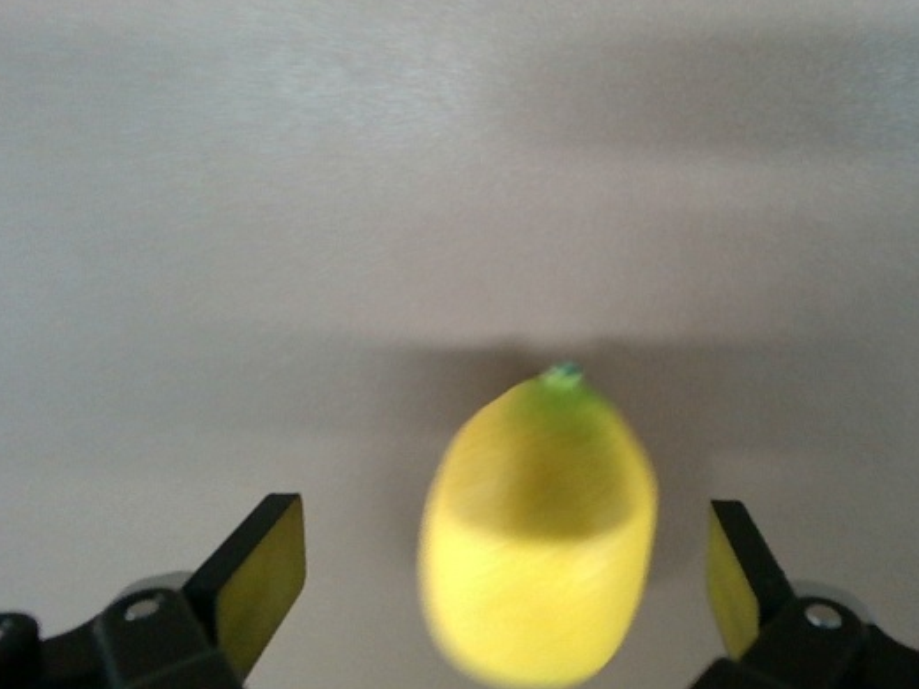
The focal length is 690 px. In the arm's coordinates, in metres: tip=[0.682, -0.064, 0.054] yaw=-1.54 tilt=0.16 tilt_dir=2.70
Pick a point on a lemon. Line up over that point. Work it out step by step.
Lemon: at (538, 534)
Where the gripper would land: (506, 533)
Gap right in the picture ≈ 0.008 m
Gap up in the picture ≈ 0.003 m
Picture right, in the arm's axes = (cos(yaw), sin(yaw)) = (cos(-1.54), sin(-1.54)) = (0.031, -1.000)
Picture up, in the arm's axes = (-sin(yaw), cos(yaw)) = (1.000, 0.031)
Move = gap right * picture right + gap up * picture up = 0.008 * (0.031, -1.000) + 0.003 * (1.000, 0.031) = (0.003, -0.008) m
Target = tip + move = (0.682, -0.064) + (0.003, -0.008) = (0.685, -0.072) m
Length of the move = sqrt(0.003^2 + (-0.008)^2) = 0.009 m
Already lined up (within 0.02 m)? 0.009 < 0.02, so yes
